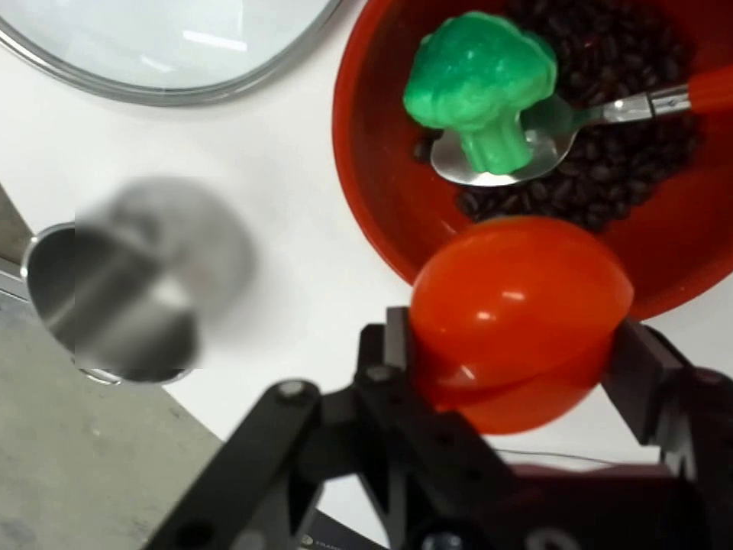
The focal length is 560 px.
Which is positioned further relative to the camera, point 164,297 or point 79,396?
point 79,396

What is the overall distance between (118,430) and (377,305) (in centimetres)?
172.8

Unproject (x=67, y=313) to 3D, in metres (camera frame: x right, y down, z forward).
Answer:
(-0.155, 0.020, 0.302)

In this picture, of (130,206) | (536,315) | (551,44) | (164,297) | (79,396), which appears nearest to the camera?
(536,315)

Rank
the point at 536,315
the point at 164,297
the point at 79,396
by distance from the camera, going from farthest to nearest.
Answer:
the point at 79,396
the point at 164,297
the point at 536,315

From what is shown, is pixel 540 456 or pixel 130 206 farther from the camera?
pixel 540 456

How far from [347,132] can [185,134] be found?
0.118 metres

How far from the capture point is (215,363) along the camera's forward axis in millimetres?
385

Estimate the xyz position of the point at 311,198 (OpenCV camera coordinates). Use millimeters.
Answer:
(-29, -40, 298)

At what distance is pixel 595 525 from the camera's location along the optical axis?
0.082 meters

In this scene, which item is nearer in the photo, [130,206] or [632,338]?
[632,338]

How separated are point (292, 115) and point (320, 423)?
19.7 centimetres

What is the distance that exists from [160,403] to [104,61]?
5.042 feet

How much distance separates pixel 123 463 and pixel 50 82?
1862 millimetres

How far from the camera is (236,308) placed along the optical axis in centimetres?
35.3

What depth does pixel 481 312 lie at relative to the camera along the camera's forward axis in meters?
0.143

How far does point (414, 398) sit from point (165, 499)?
2111 mm

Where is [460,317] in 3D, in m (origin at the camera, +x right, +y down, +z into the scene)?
(0.024, 0.011, 0.145)

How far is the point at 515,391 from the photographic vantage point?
5.87 inches

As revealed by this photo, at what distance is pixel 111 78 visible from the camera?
0.290m

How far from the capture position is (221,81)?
10.80 inches

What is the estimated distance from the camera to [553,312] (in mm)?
141

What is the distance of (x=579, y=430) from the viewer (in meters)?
0.334
